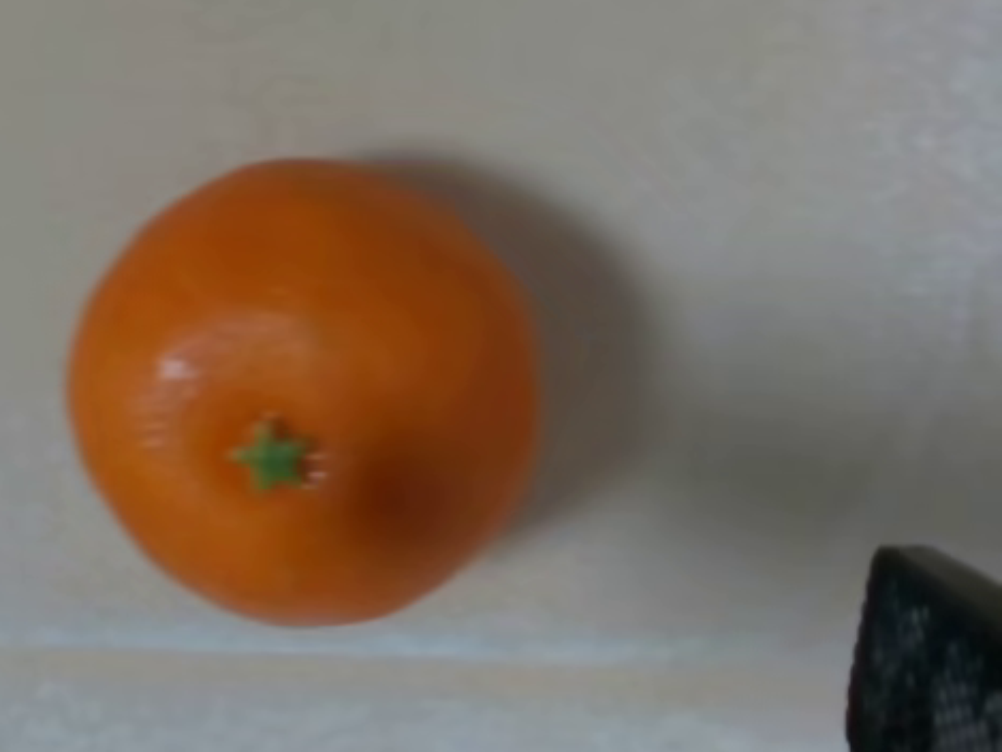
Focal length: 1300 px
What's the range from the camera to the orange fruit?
18.4 centimeters
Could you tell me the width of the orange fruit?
7.0 centimeters
